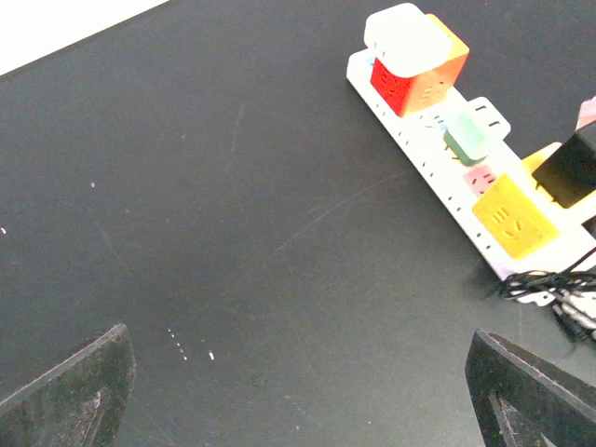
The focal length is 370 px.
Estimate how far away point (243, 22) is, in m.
0.460
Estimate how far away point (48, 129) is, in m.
0.384
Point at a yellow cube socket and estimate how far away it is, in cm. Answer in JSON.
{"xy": [507, 213], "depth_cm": 28.3}
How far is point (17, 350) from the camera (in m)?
0.290
